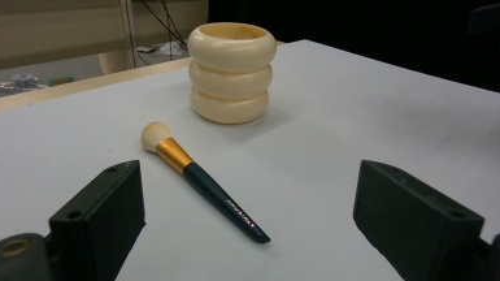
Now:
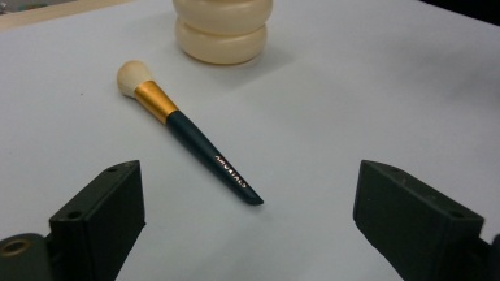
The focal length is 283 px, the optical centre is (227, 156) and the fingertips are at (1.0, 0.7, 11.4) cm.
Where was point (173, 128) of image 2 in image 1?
[189, 177]
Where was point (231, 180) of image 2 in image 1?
[241, 220]
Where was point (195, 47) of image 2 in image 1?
[207, 110]
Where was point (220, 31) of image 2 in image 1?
[228, 97]
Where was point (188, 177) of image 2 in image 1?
[202, 219]
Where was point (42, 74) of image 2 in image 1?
[77, 134]
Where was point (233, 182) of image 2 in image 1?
[242, 222]
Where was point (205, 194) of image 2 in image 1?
[218, 233]
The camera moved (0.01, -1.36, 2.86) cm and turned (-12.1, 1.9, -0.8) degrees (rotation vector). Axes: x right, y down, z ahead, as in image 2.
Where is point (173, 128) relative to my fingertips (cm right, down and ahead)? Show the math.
In image 1: (189, 177)
Lens distortion: small
With the camera's turn undone = (189, 177) rotated by (12.1, -1.9, 0.8) degrees = (179, 116)
Shift in y = 116 - 128 = -12 px
Pixels from centre = 116 - 156 = -40 px
Depth = (focal length * move down - pixels from centre * move ahead) / shift = (283 * (-1.36) - (-40) * 2.86) / (-12) = (-384.88 - (-114.4)) / (-12) = -270.48 / (-12) = 22.5 cm
Right of the camera = (x - centre x) * depth / focal length = (173 - 227) * 22.5 / 283 = -4.3 cm
Down from the camera = (y - centre y) * depth / focal length = (128 - 156) * 22.5 / 283 = -2.2 cm
From the fingertips = (right, down, depth) - fingertips = (-4.3, -2.2, 22.5) - (1.0, 0.7, 11.4) = (-5.3, -2.9, 11.1) cm
If I closed now, would that point be between the fingertips? no
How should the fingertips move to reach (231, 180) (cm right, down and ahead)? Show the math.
In image 1: (241, 220)
Lens distortion: small
With the camera's turn undone = (241, 220) rotated by (12.1, -1.9, 0.8) degrees = (231, 159)
Shift in y = 159 - 180 = -21 px
Pixels from centre = 159 - 156 = 3 px
Depth = (focal length * move down - pixels from centre * move ahead) / shift = (283 * (-1.36) - 3 * 2.86) / (-21) = (-384.88 - 8.58) / (-21) = -393.46 / (-21) = 18.7 cm
Right of the camera = (x - centre x) * depth / focal length = (231 - 227) * 18.7 / 283 = 0.3 cm
Down from the camera = (y - centre y) * depth / focal length = (180 - 156) * 18.7 / 283 = 1.6 cm
From the fingertips = (right, down, depth) - fingertips = (0.3, 1.6, 18.7) - (1.0, 0.7, 11.4) = (-0.7, 0.9, 7.3) cm
If I closed now, would that point be between the fingertips? no
